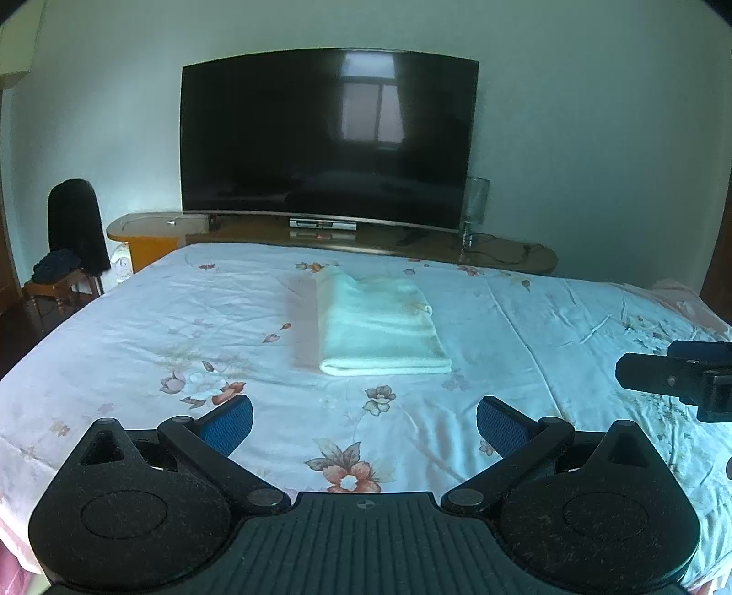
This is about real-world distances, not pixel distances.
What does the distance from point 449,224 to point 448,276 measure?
0.56 m

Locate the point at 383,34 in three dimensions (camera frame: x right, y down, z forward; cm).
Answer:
(7.7, -121.7, 109.8)

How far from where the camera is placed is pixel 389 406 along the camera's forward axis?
41.3 cm

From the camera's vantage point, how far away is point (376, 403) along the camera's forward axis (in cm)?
41.8

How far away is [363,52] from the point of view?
0.97m

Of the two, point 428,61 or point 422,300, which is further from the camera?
point 428,61

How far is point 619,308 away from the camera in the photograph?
748mm

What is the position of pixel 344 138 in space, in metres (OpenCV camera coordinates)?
(-0.080, -0.667, 1.153)

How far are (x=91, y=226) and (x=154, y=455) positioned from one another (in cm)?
230.9

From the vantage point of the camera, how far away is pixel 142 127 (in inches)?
53.68

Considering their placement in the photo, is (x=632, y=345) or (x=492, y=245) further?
(x=492, y=245)

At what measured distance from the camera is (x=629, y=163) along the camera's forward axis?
1194mm

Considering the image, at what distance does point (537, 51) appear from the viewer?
103.5 centimetres

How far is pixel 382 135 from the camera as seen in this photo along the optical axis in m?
1.13

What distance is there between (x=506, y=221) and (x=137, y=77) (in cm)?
211.2

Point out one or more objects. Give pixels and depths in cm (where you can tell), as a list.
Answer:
- floral bedsheet (137, 330): 47.8 cm
- pale green cloth (382, 325): 52.8 cm
- glass lamp (476, 202)
- chair (62, 289)
- dark television (330, 137): 115.6 cm

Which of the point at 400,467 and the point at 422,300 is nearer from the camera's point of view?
the point at 400,467

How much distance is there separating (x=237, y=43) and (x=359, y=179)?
964 mm
